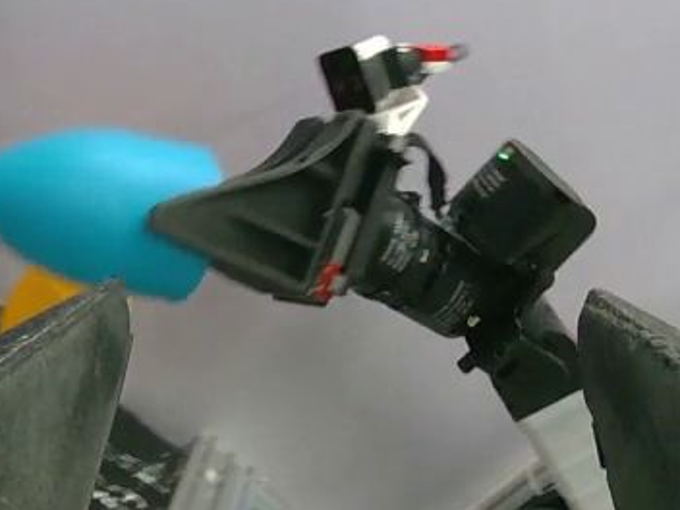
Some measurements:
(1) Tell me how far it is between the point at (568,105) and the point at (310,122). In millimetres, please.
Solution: 386 mm
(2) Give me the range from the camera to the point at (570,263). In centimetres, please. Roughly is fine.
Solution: 79 cm
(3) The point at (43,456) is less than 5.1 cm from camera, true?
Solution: no
